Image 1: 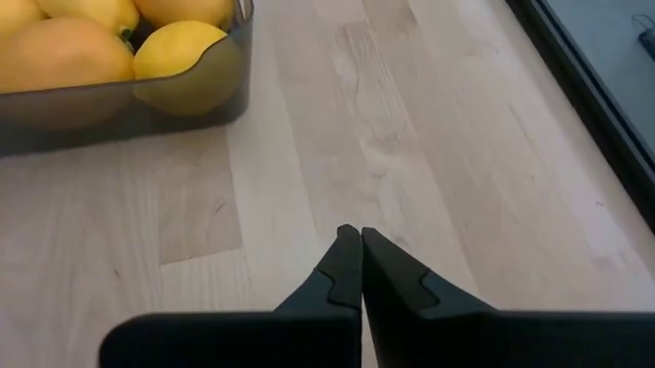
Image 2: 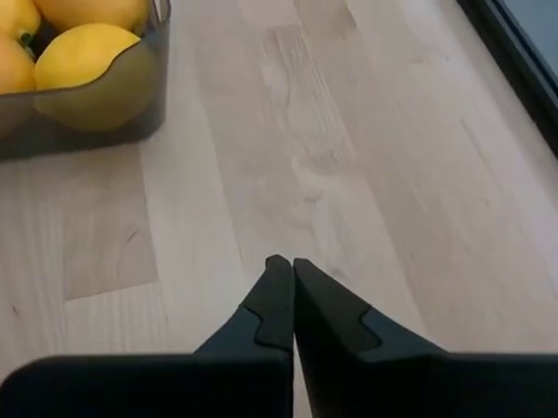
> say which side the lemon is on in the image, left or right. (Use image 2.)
left
